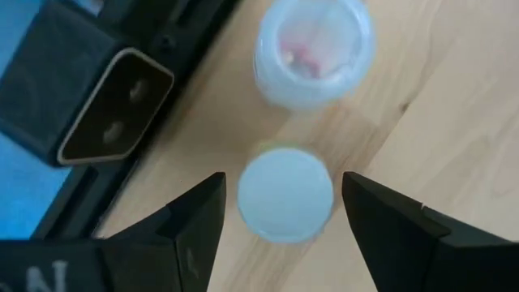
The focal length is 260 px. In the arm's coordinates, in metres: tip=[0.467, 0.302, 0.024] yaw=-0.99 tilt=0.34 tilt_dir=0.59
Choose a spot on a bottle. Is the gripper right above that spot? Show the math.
Bottle: at (285, 195)
Spot straight below the gripper: (281, 189)
Error right in the image ≈ -0.002 m
Error up in the image ≈ 0.005 m, ignoring height (the point only appears below the landing spot because of the viewpoint)
Image right, in the arm's axes = (cos(yaw), sin(yaw)) = (cos(-0.99), sin(-0.99)) = (0.549, -0.836)
Image up, in the arm's axes = (-sin(yaw), cos(yaw)) = (0.836, 0.549)
Move = error right · image right + error up · image up = -0.002 · (0.549, -0.836) + 0.005 · (0.836, 0.549) = (0.003, 0.004) m
New position = tip + move = (0.467, 0.302) + (0.003, 0.004) = (0.470, 0.306) m
Distance to move = √(0.003² + 0.004²) = 0.005 m
Lined up (within 0.02 m)? 0.005 < 0.02, so yes
